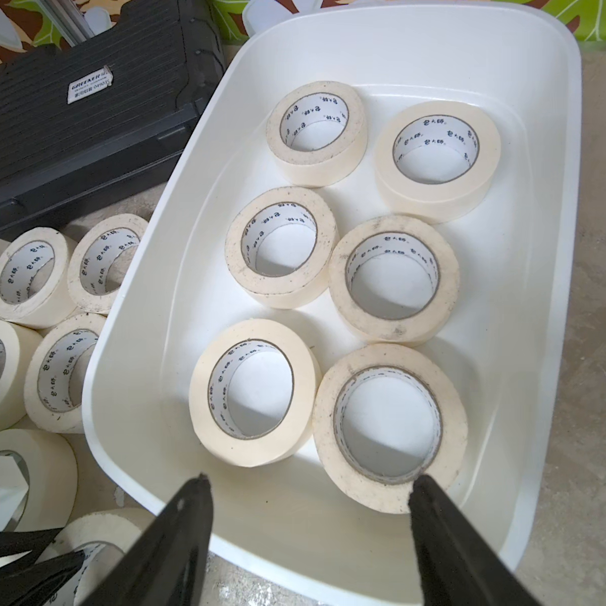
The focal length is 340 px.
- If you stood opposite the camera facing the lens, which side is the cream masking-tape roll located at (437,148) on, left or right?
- left
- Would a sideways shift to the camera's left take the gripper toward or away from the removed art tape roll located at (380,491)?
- away from
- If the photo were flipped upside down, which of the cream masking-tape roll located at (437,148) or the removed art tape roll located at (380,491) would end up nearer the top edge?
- the removed art tape roll
